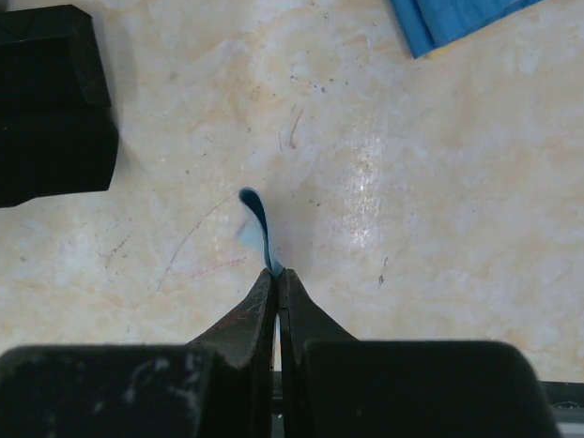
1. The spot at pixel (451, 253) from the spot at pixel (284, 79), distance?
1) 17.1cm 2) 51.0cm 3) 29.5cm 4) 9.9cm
1
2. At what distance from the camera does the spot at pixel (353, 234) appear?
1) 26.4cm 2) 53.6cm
1
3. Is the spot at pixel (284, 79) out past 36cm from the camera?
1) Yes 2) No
2
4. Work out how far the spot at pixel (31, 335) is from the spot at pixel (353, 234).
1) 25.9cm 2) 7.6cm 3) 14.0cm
1
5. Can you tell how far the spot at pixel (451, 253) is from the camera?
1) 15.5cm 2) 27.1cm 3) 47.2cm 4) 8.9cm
2
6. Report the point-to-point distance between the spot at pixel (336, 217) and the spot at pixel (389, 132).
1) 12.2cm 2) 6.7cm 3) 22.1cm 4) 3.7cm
2
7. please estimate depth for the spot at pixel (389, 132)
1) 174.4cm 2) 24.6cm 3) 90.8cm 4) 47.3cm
2
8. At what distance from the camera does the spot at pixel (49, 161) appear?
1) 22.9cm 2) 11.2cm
1
